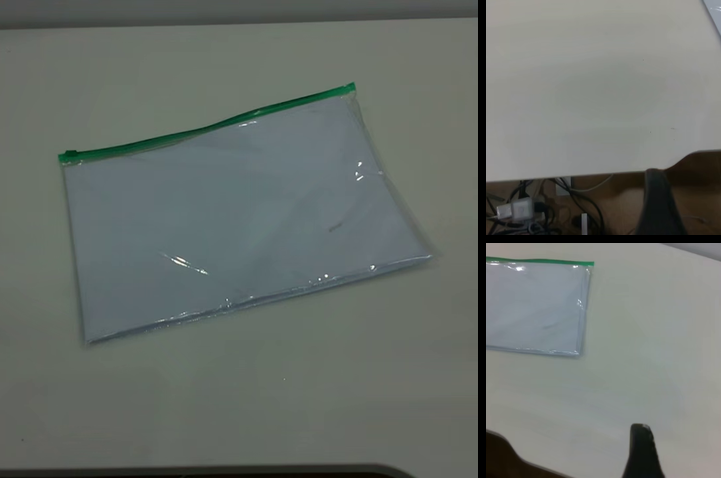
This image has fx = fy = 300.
From this vantage point, how far off is the zipper at (520,261)?
Answer:
The distance between the lens and the zipper at (520,261) is 63.0 centimeters.
From this vantage point, how far off is the surface at (633,288)?
Answer:
The distance between the lens and the surface at (633,288) is 62.3 centimeters.
From this vantage point, how far off is the bag at (515,307)?
Answer:
The distance between the lens and the bag at (515,307) is 57.1 centimeters.
From this vantage point, how far off is the surface at (555,283)?
Answer:
The distance between the lens and the surface at (555,283) is 61.5 centimeters.
From this vantage point, how far off is the surface at (629,347)?
Answer:
The distance between the lens and the surface at (629,347) is 54.8 centimeters.
From this vantage point, how far off is the surface at (655,378)?
Answer:
The distance between the lens and the surface at (655,378) is 52.1 centimeters.
What's the distance from my viewpoint to the surface at (615,439)?
Answer:
The surface at (615,439) lies at roughly 45.8 centimeters from the camera.
